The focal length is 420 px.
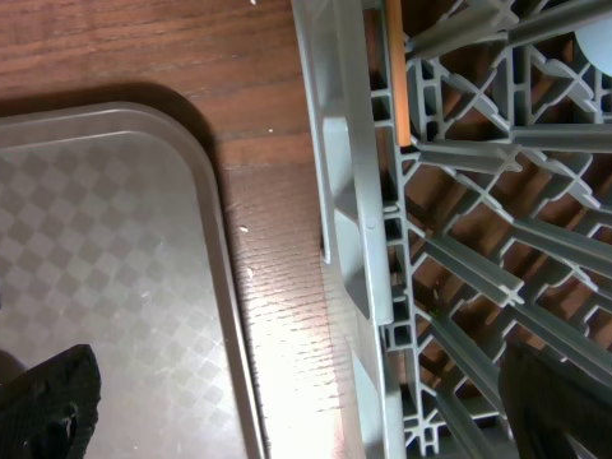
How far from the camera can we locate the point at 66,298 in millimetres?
241

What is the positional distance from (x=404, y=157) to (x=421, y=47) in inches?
2.17

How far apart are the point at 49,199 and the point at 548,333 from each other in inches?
11.20

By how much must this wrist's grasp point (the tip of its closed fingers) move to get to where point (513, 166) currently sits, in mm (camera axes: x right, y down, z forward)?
(83, -58, 65)

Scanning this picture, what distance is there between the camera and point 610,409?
0.066 metres

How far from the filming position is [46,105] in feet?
0.711

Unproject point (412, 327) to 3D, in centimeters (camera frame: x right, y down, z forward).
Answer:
(6.3, 5.8, 25.0)

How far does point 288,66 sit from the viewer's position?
227 mm

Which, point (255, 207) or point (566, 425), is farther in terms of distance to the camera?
point (255, 207)

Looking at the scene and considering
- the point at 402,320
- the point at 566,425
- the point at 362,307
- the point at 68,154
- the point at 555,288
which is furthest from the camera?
the point at 555,288

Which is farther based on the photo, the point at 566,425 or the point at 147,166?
the point at 147,166

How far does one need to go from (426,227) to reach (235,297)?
0.400ft

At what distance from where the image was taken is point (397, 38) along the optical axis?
20.5cm

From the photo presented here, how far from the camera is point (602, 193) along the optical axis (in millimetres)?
252

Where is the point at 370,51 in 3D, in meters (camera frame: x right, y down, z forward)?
(0.034, -0.095, 0.221)

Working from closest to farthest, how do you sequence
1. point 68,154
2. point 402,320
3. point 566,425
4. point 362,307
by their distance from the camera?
point 566,425, point 362,307, point 68,154, point 402,320

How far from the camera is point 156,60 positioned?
0.715ft

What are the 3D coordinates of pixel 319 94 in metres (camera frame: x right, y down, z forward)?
(0.006, -0.058, 0.178)

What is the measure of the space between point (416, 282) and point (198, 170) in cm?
15.0

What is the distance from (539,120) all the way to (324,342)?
183mm

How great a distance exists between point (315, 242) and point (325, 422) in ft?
0.419

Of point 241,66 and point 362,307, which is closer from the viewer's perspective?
point 362,307

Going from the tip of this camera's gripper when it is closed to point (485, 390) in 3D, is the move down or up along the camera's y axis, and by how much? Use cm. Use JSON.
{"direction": "down", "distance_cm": 4.1}

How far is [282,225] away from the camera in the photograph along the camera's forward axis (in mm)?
247

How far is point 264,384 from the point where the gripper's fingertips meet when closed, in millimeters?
190

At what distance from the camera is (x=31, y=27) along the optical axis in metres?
0.207

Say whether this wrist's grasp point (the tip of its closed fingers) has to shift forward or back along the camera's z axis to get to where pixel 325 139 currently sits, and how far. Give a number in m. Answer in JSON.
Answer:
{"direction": "forward", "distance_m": 0.083}
